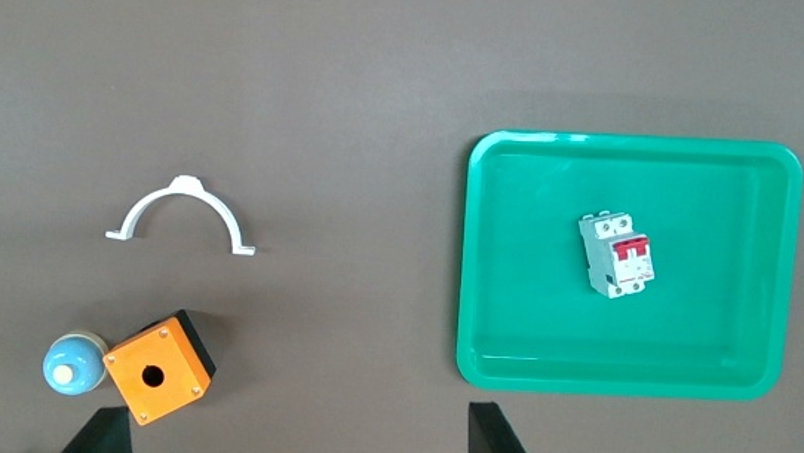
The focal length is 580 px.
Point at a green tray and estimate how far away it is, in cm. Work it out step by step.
Position in the image: (527, 291)
Edge pixels: (623, 393), (636, 135)
Size in the image = sqrt((636 - 623)^2 + (393 - 135)^2) = 258 px
Real size: about 26.2 cm
Depth = focal length * real size / size in the image = 580 * 26.2 / 258 = 58.9 cm
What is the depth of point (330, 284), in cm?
60.4
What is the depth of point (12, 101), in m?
0.589
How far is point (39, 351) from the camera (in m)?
0.613
